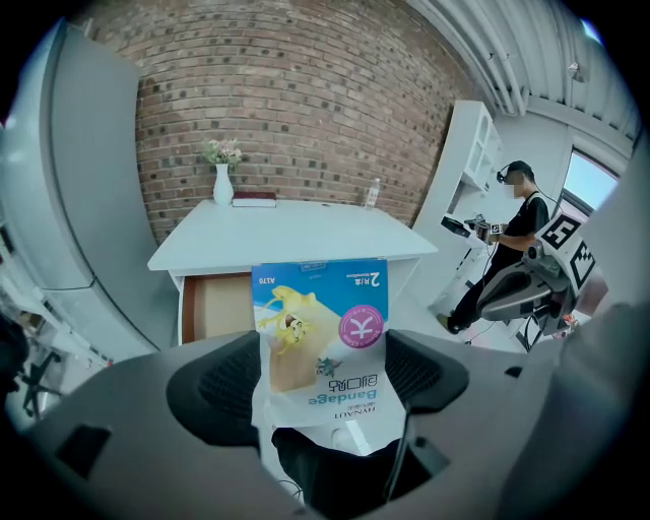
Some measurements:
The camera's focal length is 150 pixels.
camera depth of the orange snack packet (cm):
not visible
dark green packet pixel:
not in this picture
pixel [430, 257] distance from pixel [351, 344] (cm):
172.2
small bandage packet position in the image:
[322, 334]
